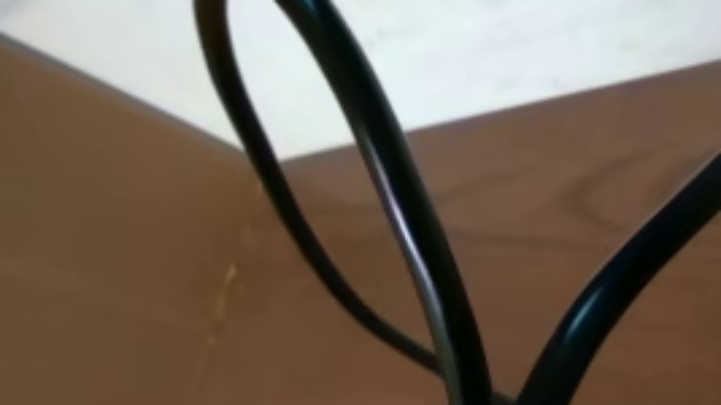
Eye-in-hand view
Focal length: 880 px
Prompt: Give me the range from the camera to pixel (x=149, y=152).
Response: 40.0 inches.

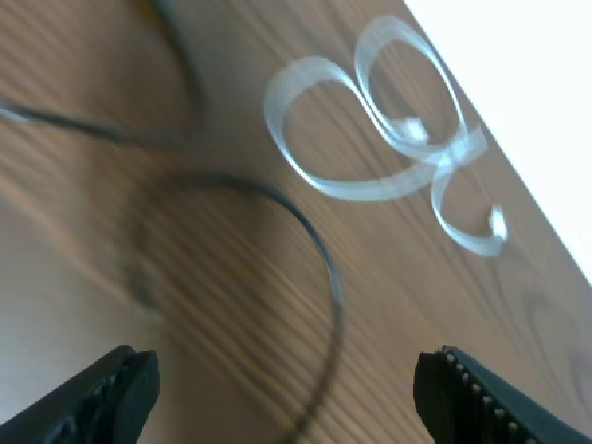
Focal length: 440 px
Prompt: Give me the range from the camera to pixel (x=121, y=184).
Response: 9.9 inches.

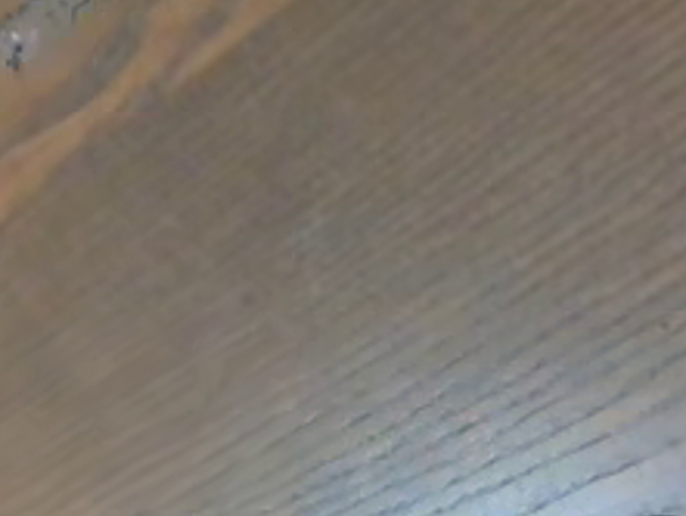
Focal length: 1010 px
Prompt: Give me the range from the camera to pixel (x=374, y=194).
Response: 11.2 inches.

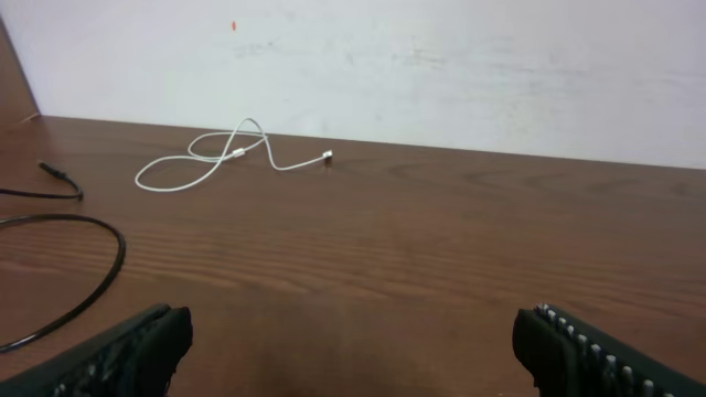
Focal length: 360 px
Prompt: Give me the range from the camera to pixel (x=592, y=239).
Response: 16.5 inches.

